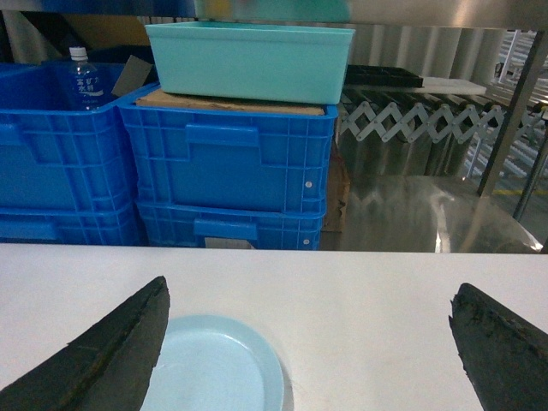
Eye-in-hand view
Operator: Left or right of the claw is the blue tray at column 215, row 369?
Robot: Left
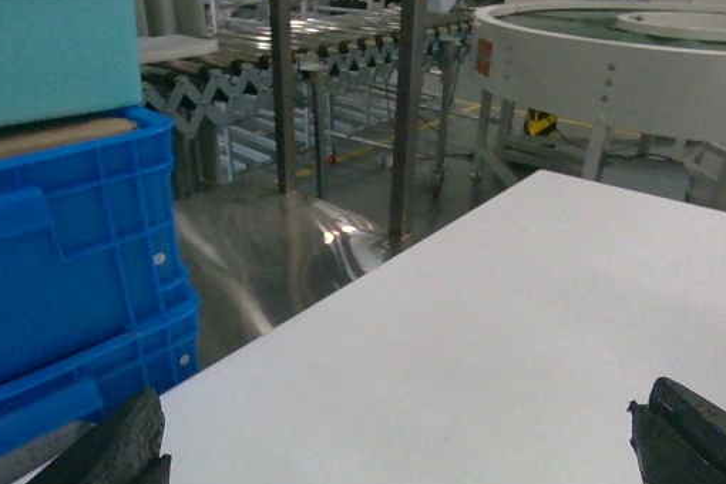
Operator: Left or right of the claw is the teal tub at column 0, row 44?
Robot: Left
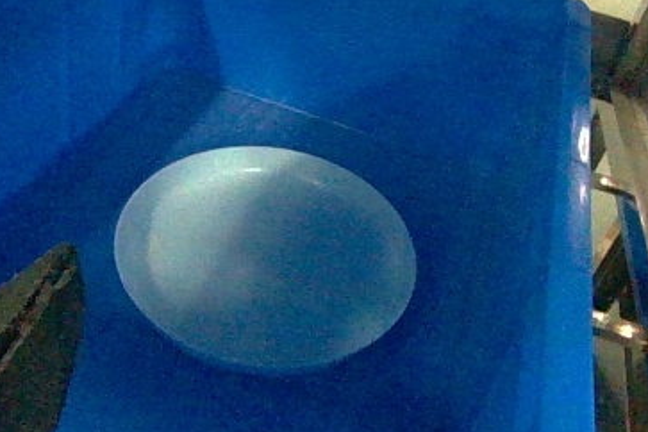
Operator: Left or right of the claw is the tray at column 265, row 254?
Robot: Left
